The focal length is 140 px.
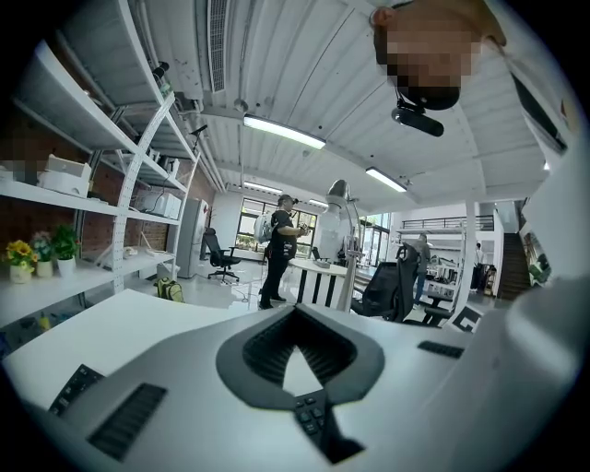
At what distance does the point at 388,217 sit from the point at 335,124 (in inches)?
145.25

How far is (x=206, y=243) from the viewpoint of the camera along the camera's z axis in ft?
8.25

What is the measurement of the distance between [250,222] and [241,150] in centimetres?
232.5

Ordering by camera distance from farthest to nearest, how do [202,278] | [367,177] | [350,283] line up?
[367,177] > [202,278] > [350,283]

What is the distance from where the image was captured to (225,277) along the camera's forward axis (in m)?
2.78

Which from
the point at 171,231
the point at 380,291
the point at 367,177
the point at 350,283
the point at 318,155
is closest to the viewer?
the point at 350,283

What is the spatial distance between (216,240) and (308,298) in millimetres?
2331

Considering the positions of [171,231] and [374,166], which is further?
[374,166]

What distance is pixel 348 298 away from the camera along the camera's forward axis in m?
0.38

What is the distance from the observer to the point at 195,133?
133.9 centimetres

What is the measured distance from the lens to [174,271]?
1.45m

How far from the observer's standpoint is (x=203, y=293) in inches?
72.29

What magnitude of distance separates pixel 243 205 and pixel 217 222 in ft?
3.56

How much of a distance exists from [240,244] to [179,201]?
10.404ft

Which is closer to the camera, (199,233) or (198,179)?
(199,233)

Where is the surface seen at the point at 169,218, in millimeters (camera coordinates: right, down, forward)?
(-1408, -212, 1216)

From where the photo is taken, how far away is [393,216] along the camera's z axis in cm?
401.1

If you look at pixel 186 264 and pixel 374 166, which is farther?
pixel 374 166

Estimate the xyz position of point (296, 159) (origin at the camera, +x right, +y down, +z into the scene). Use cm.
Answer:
(1.4, -181.7, 300.7)

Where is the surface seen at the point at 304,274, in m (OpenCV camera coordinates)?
(0.129, 0.542, 1.964)

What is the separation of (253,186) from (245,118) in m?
2.91

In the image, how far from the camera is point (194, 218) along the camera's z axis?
219.3 cm

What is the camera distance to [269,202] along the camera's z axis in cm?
462.4
